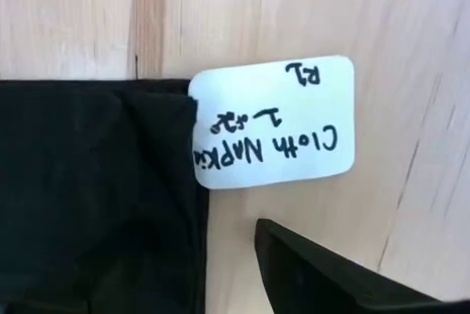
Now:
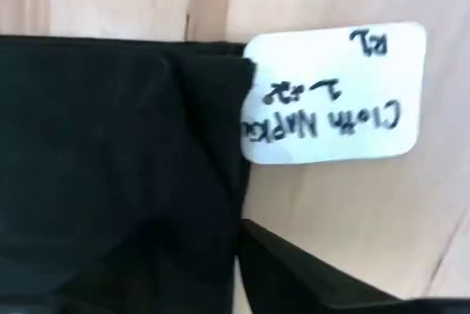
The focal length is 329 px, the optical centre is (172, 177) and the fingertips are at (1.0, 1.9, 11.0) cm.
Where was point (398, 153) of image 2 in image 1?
[339, 172]
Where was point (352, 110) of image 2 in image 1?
[293, 136]
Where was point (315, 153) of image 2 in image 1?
[264, 176]
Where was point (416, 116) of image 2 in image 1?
[352, 139]
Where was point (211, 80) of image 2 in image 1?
[157, 114]
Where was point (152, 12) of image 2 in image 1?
[97, 54]
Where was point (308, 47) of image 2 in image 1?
[246, 79]
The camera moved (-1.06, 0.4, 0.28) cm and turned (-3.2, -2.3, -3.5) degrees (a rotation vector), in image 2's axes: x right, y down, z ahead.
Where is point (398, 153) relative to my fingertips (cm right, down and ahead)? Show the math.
Match in image 1: (339, 172)
Lens distortion: small
Without the rotation = (339, 172) rotated by (3.2, 2.3, 3.5) degrees = (357, 164)
Disparity in x = 357 − 398 = -41 px
Pixels from centre = 357 − 172 = 185 px
Depth = (focal length × move right − pixels from centre × move ahead) ÷ disparity = (329 × (-1.06) − 185 × 0.28) ÷ (-41) = (-348.74 − 51.8) ÷ (-41) = -400.54 ÷ (-41) = 9.8 cm
Right of the camera = (x − centre x) × depth ÷ focal length = (398 − 172) × 9.8 ÷ 329 = 6.7 cm
Down from the camera = (y − centre y) × depth ÷ focal length = (153 − 177) × 9.8 ÷ 329 = -0.7 cm
From the fingertips = (right, down, depth) − fingertips = (6.7, -0.7, 9.8) − (1.0, 1.9, 11.0) = (5.7, -2.6, -1.2) cm
Between the fingers? no
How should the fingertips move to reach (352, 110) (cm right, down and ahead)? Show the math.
Match in image 1: (293, 136)
Lens distortion: small
Without the rotation = (293, 136) rotated by (3.2, 2.3, 3.5) degrees = (312, 124)
Disparity in x = 312 − 352 = -40 px
Pixels from centre = 312 − 172 = 140 px
Depth = (focal length × move right − pixels from centre × move ahead) ÷ disparity = (329 × (-1.06) − 140 × 0.28) ÷ (-40) = (-348.74 − 39.2) ÷ (-40) = -387.94 ÷ (-40) = 9.7 cm
Right of the camera = (x − centre x) × depth ÷ focal length = (352 − 172) × 9.7 ÷ 329 = 5.3 cm
Down from the camera = (y − centre y) × depth ÷ focal length = (110 − 177) × 9.7 ÷ 329 = -2.0 cm
From the fingertips = (right, down, depth) − fingertips = (5.3, -2.0, 9.7) − (1.0, 1.9, 11.0) = (4.3, -3.9, -1.3) cm
Between the fingers? no
